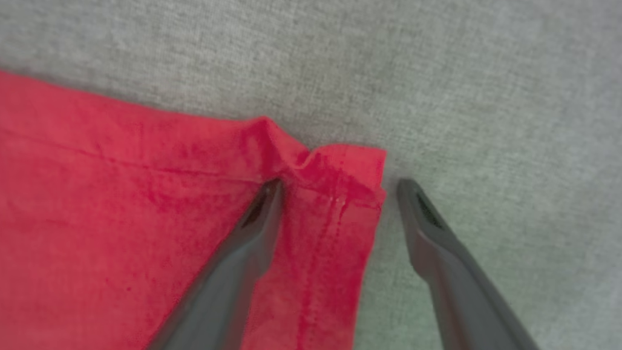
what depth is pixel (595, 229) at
From the viewpoint of this photo, pixel (595, 229) is 10.4 cm away.
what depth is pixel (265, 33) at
From the viewpoint of this photo, pixel (265, 33) is 9.1 cm away.
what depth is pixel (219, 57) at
From the viewpoint of this photo, pixel (219, 57) is 9.3 cm away.
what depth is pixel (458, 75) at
From the viewpoint of this photo, pixel (458, 75) is 9.2 cm away.
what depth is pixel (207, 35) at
From the viewpoint of this photo, pixel (207, 35) is 9.1 cm away.
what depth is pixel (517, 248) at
From the viewpoint of this photo, pixel (517, 248) is 10.6 cm away.
